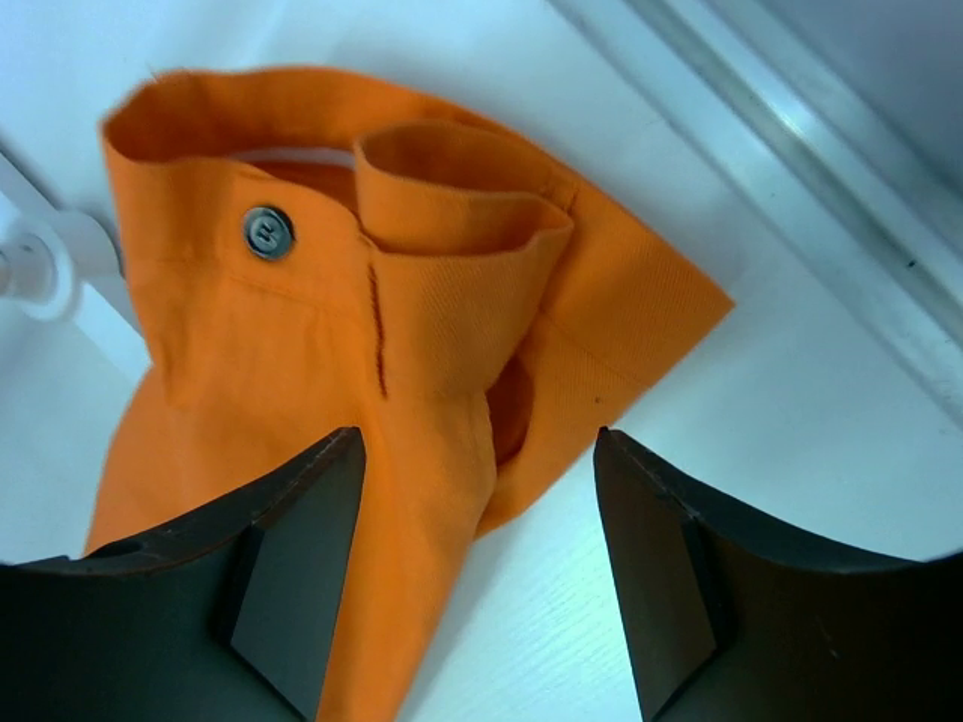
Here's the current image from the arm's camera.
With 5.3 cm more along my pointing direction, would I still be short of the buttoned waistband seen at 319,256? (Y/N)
Y
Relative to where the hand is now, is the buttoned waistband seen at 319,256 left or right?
left
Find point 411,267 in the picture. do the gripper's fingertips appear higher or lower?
lower
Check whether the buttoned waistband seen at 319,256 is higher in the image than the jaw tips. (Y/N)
Y
